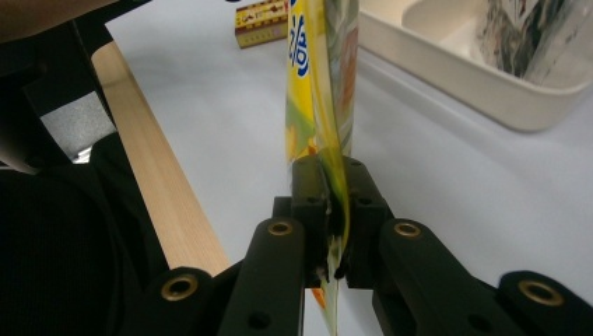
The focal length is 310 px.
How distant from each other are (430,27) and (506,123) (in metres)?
0.118

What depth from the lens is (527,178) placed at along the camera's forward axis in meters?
0.216

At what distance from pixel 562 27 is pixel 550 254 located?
135 millimetres

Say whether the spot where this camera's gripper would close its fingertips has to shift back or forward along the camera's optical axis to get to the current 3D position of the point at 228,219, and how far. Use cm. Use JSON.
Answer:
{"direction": "forward", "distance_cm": 14.0}

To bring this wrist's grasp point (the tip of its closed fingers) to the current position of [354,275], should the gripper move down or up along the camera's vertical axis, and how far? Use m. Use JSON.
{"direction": "down", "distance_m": 0.024}

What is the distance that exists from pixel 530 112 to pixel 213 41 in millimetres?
367

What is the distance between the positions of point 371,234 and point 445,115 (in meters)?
0.220

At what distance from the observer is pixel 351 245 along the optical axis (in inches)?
3.33

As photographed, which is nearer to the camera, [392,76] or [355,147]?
[355,147]

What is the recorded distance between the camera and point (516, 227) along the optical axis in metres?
0.200

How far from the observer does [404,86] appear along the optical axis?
29.1 centimetres

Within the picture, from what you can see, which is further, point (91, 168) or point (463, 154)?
point (91, 168)

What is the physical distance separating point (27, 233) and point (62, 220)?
2.7 centimetres

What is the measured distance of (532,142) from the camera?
231 mm

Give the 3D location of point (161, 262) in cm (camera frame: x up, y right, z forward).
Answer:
(-8.5, -12.0, 27.1)

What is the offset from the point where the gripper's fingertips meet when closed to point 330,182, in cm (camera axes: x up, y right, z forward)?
(0.2, 0.2, -1.9)

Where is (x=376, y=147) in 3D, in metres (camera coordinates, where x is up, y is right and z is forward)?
(0.017, 0.069, 0.259)

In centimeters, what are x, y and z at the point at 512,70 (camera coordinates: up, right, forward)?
(7.0, 15.6, 21.7)

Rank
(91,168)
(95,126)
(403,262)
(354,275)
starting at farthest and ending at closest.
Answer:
(95,126)
(91,168)
(354,275)
(403,262)

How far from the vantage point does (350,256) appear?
86 mm

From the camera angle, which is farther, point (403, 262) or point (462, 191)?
point (462, 191)

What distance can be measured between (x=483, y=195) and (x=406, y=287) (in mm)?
192

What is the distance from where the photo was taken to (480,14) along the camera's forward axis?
12.03 inches

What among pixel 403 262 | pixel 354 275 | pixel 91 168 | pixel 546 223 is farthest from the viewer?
pixel 91 168

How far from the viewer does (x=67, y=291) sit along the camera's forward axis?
24.1 cm

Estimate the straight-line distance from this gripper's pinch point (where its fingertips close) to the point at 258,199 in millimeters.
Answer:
152

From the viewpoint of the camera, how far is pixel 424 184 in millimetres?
231
